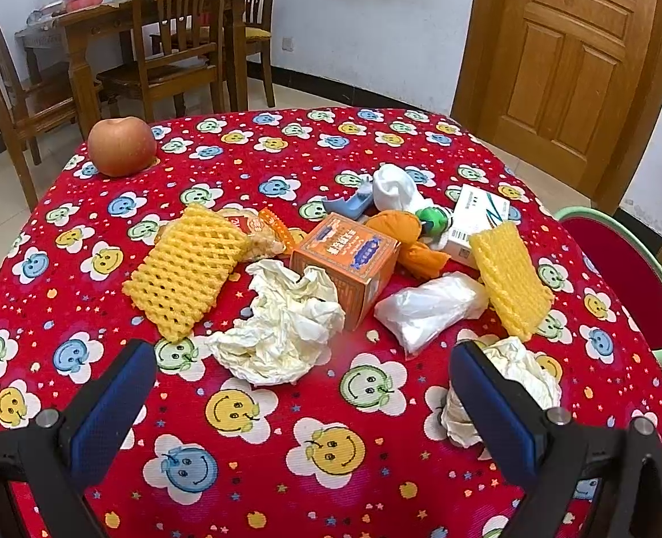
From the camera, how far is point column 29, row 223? 25.1 centimeters
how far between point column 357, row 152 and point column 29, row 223 36.3 centimeters
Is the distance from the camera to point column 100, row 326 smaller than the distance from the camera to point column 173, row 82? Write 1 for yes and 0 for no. 1
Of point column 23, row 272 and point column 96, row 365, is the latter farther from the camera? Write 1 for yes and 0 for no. 0
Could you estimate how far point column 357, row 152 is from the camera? 37.7 centimeters
